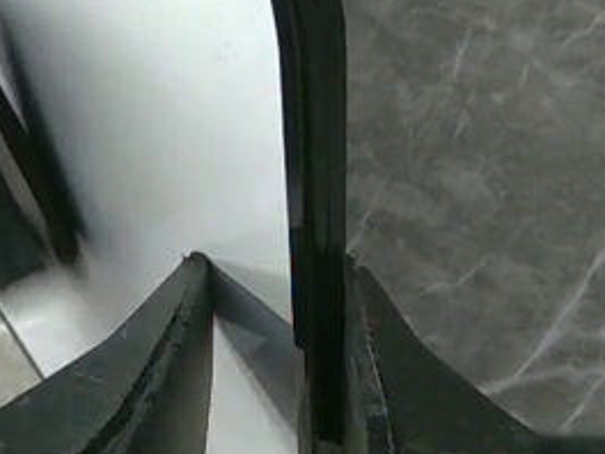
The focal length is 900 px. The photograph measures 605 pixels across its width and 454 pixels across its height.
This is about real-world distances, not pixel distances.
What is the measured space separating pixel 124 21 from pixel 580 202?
16.7 cm

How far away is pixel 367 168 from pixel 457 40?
56 millimetres

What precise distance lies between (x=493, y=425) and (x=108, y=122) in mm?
100

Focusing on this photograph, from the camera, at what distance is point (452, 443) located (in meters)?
0.078

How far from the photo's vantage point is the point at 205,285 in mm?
136

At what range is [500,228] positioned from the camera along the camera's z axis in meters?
0.281

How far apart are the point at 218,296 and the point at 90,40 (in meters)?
0.049

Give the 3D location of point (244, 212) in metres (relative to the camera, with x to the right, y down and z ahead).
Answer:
(-0.009, -0.002, 0.132)

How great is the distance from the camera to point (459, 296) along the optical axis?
292 millimetres

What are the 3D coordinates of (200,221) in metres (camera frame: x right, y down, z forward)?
(-0.017, -0.001, 0.147)

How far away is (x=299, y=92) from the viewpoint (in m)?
0.110

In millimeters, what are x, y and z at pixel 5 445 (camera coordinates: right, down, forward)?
(-25, 18, 76)

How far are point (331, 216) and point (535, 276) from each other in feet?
0.545

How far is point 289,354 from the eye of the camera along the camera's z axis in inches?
5.37

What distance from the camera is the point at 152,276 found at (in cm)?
17.7

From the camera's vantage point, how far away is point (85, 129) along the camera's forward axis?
0.562ft

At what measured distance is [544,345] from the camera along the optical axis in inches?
10.68
